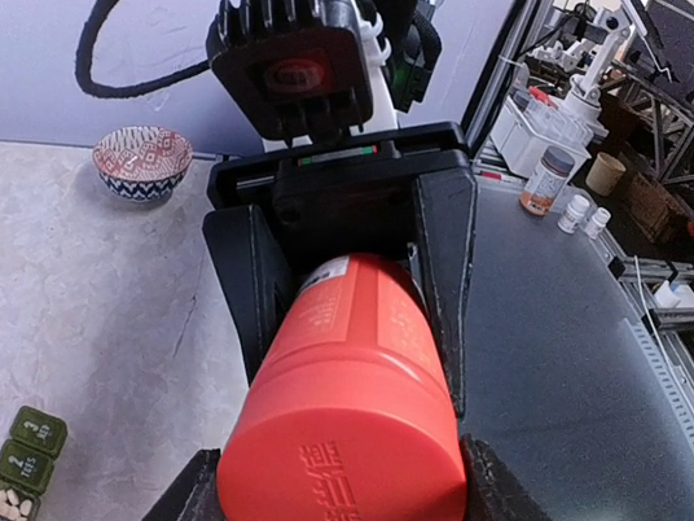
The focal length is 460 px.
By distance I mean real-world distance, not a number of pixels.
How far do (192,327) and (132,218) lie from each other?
162 mm

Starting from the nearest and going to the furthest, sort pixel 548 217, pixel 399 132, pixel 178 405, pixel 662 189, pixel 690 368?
1. pixel 399 132
2. pixel 178 405
3. pixel 690 368
4. pixel 548 217
5. pixel 662 189

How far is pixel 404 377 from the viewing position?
8.9 centimetres

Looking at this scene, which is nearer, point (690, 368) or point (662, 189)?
point (690, 368)

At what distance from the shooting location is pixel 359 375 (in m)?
0.085

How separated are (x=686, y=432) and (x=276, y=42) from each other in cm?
62.5

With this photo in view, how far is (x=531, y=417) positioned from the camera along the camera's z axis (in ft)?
1.351

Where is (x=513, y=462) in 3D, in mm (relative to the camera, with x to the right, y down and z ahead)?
(151, 183, 371)

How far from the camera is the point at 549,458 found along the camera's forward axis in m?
0.381

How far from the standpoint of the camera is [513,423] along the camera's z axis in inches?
15.86

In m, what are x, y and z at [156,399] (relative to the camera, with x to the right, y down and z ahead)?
(-0.151, 0.112, 0.333)

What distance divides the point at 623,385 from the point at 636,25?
457 mm

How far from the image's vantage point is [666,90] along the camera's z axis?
3075 millimetres

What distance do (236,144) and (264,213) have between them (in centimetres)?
54.1

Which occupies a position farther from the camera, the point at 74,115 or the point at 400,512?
the point at 74,115

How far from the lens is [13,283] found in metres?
0.360

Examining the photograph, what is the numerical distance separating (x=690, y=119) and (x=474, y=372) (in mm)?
3458

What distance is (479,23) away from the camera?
0.581m

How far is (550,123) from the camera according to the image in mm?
717

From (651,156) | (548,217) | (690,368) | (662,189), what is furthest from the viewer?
(651,156)

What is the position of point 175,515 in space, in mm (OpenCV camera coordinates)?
(-29, 45, 67)

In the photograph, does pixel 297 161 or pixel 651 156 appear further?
pixel 651 156
